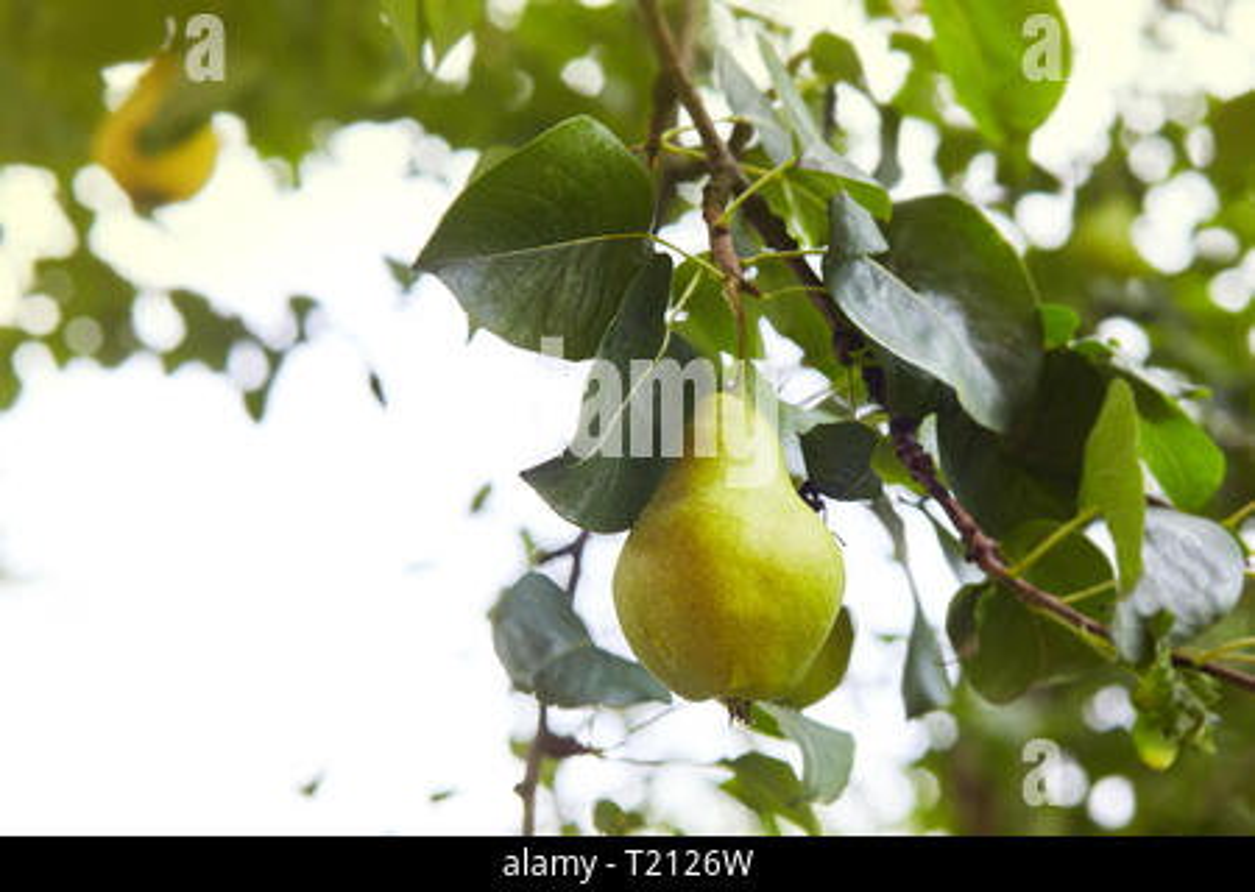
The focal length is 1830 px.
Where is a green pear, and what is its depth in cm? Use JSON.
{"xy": [729, 567], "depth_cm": 53.4}
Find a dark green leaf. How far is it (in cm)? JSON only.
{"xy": [617, 416], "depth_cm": 55.8}
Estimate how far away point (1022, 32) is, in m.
0.655
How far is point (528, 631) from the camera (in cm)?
65.1
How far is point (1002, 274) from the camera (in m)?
0.620
